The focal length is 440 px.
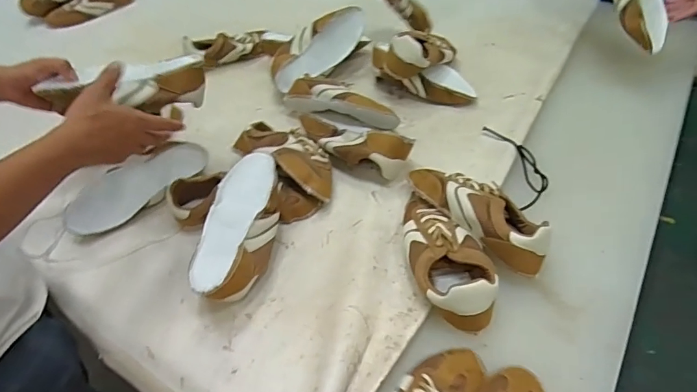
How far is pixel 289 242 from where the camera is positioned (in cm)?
70.9

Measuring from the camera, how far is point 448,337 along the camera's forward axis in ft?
1.862

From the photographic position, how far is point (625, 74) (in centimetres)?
95.3

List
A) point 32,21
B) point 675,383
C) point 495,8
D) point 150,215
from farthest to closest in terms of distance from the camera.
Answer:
1. point 32,21
2. point 495,8
3. point 150,215
4. point 675,383

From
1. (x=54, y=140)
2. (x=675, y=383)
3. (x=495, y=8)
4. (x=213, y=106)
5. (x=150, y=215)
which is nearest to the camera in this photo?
(x=54, y=140)

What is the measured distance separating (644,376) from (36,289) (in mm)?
826

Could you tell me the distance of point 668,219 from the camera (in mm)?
722

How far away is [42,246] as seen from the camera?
0.745 m

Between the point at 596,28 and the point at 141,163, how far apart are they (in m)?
1.055

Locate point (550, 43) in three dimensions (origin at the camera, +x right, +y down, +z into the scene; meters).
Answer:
(0.465, -0.352, 1.017)

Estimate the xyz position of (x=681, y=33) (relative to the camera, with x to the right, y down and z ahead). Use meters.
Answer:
(0.778, -0.380, 1.032)

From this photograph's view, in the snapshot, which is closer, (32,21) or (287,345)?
(287,345)

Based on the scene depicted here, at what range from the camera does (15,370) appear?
556mm

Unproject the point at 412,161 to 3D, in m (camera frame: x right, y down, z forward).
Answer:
(0.113, -0.060, 0.782)

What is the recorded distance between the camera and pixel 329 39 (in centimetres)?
95.6

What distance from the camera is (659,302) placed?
0.639 metres

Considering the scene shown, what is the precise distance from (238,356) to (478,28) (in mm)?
924

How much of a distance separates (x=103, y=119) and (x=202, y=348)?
317 millimetres

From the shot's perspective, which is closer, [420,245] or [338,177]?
[420,245]

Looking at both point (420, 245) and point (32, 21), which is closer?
point (420, 245)

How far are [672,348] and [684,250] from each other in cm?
17.9

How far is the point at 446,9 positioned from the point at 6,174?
985 mm

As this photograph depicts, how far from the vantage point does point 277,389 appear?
1.802ft
